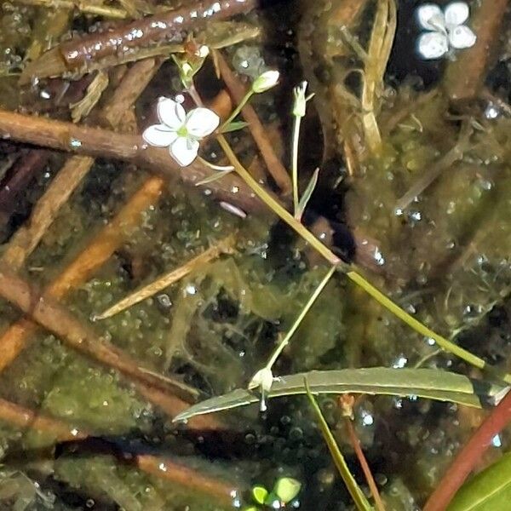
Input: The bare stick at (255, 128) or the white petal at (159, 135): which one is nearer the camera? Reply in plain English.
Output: Of the bare stick at (255, 128) and the white petal at (159, 135), the camera is closer to the white petal.
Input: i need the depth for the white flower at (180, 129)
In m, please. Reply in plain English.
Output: Relative to the camera, the white flower at (180, 129) sits at a depth of 0.138 metres.
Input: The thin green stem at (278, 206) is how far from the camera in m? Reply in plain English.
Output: The thin green stem at (278, 206) lies at roughly 0.136 metres from the camera.
